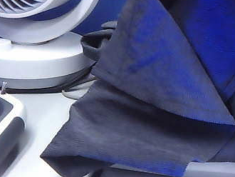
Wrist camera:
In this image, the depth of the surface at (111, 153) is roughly 10.9 in.
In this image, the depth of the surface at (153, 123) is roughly 11.9 in.
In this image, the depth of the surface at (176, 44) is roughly 10.8 in.
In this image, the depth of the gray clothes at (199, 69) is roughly 10.9 in.
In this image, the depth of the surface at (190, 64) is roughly 10.9 in.
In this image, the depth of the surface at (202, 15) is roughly 10.6 in.
